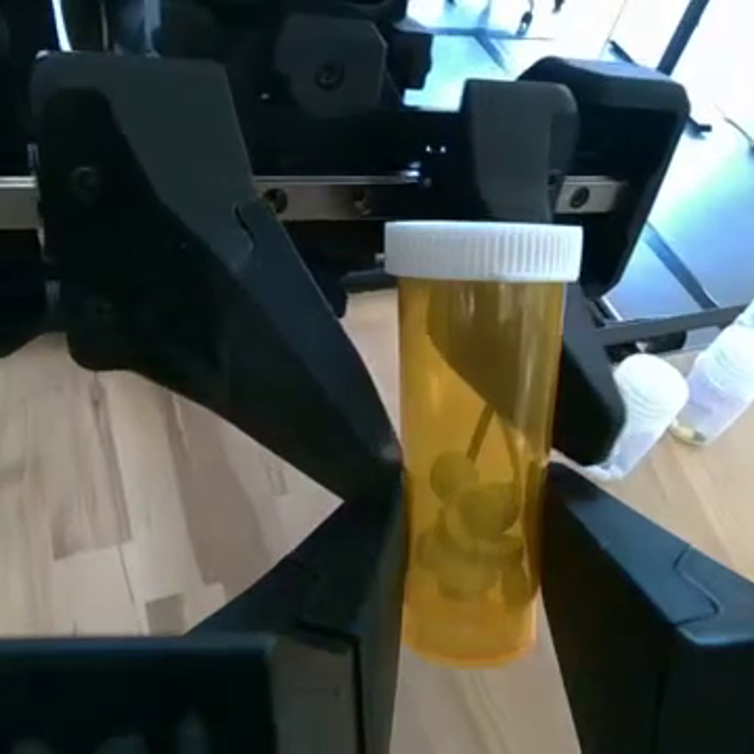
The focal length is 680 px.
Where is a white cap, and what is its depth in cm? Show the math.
Pixel: (514, 252)
Opposite edges: (386, 252), (581, 252)
Size in pixels = 581 - 386 = 195 px
True size ≈ 2.6 cm
Depth = focal length × true size / size in pixels = 680 × 2.6 / 195 = 9.1 cm
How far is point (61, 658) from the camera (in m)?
0.035
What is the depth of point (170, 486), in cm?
43.6
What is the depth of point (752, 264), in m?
2.343
